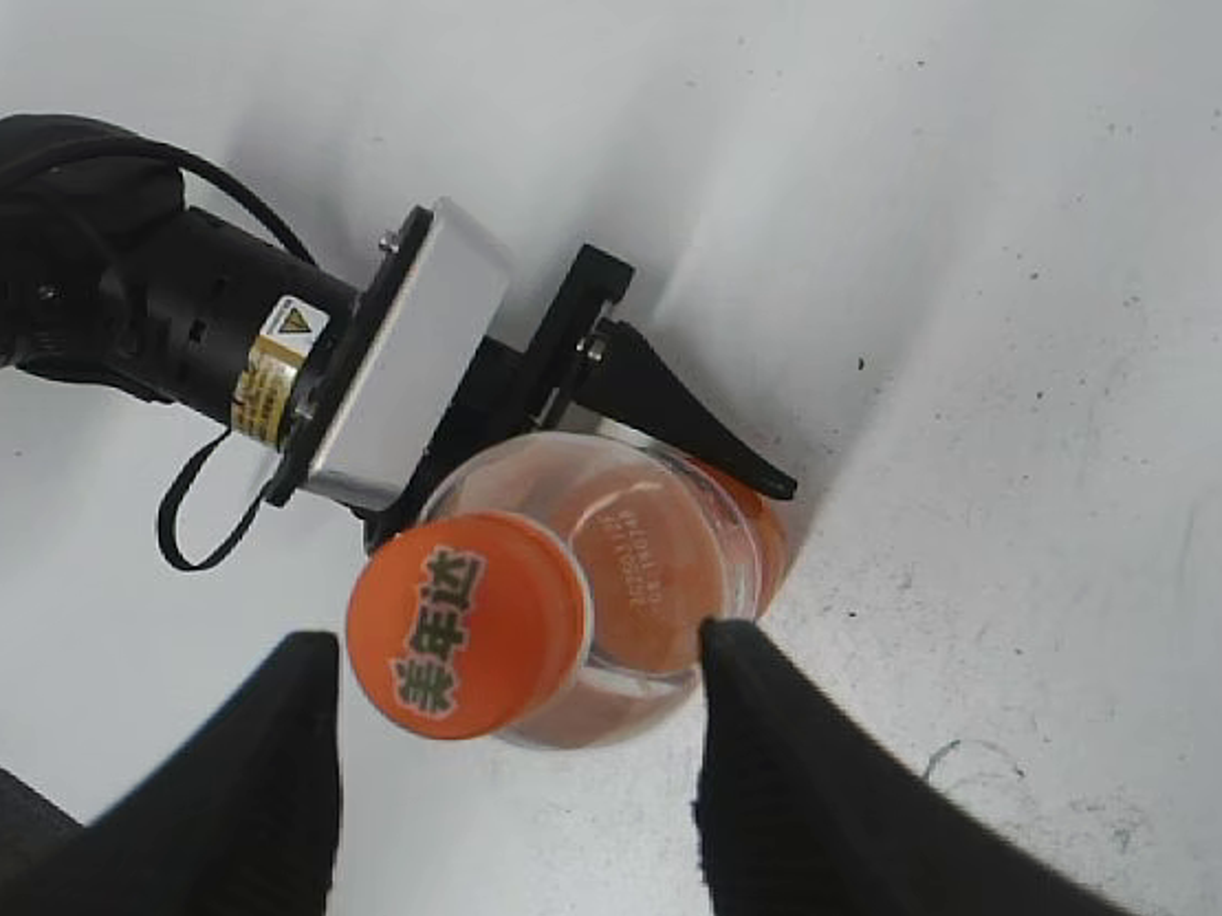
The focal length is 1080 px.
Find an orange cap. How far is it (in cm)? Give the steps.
Pixel: (472, 606)
Edge pixels: (438, 522), (499, 726)
Size in the image = √((499 − 438)² + (726 − 522)²) = 213 px
True size ≈ 2.7 cm
Distance from the camera = focal length × true size ÷ size in the image = 1080 × 2.7 ÷ 213 = 13.7 cm
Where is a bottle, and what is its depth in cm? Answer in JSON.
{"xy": [536, 615], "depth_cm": 13.6}
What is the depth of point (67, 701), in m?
0.450
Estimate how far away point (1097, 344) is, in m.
0.329
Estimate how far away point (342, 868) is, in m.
0.411
